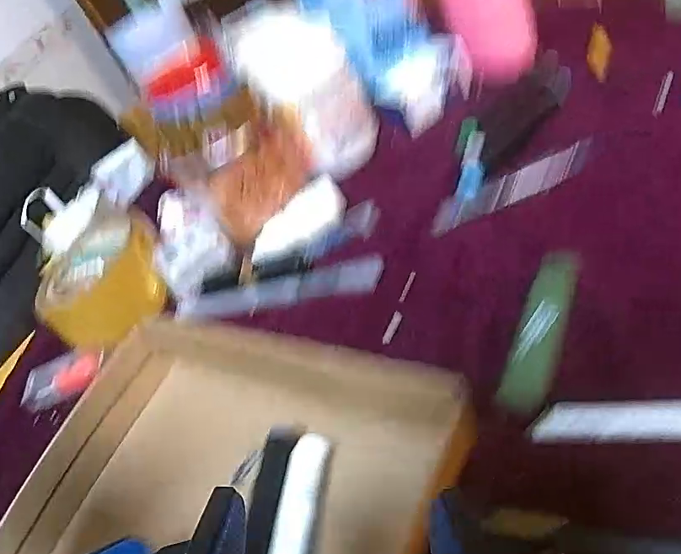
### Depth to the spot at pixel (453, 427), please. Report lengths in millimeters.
183 mm

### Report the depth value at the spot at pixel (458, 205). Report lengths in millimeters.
321 mm

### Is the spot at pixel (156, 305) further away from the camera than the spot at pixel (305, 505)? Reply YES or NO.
YES

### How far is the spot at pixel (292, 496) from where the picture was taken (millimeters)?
200 mm

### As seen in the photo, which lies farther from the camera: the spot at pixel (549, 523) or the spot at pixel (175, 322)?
the spot at pixel (175, 322)

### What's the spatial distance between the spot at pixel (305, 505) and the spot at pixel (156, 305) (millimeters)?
219 mm

